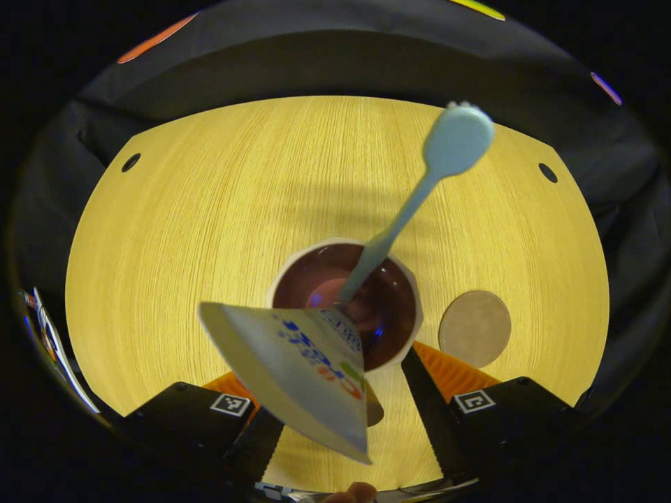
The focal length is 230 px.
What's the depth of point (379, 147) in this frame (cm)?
28 centimetres
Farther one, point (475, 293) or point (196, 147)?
Point (196, 147)
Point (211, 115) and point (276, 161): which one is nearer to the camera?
Point (276, 161)
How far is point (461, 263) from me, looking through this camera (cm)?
23 centimetres
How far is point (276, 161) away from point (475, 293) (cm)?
31 centimetres
